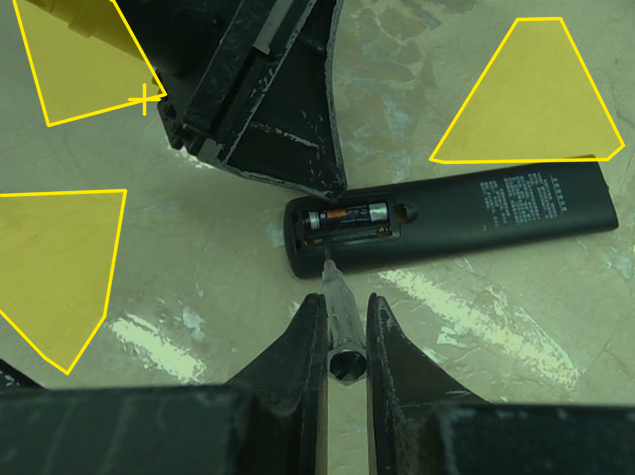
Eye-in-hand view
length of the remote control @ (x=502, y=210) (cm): 18.3
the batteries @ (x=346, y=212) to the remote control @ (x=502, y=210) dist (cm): 8.6
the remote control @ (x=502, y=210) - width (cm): 4.3
